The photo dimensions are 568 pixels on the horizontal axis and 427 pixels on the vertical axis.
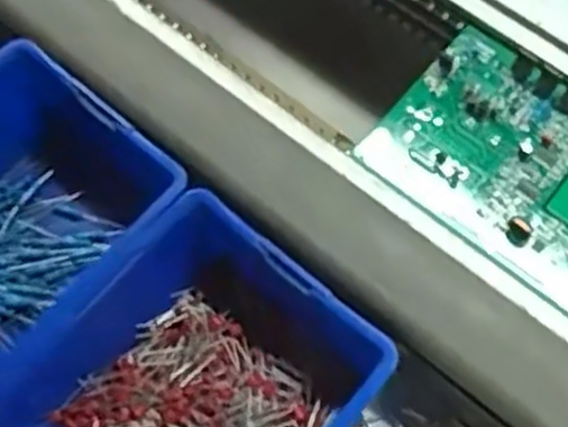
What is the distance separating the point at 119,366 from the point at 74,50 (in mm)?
161

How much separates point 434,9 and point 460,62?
0.04 m

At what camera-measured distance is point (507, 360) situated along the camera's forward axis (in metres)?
0.33

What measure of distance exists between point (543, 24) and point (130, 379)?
0.26 metres

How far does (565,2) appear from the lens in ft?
1.32

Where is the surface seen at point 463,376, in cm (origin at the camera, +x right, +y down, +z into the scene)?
(7.3, 6.5, 33.7)

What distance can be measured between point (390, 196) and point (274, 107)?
0.07 m

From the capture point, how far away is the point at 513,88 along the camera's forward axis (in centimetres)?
39.6

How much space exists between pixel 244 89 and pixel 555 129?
153 millimetres

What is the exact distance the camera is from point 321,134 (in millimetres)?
396

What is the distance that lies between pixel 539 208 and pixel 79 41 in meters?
0.24

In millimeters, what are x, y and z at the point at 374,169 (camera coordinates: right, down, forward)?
(43, -21, 387)

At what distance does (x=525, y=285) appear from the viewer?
0.36m

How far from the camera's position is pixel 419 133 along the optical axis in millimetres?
391

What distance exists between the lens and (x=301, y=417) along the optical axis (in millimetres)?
384

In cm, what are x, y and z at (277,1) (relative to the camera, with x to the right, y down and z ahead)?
(-0.4, -13.1, 50.7)

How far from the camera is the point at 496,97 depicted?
1.295 ft

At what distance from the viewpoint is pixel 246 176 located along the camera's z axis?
389mm
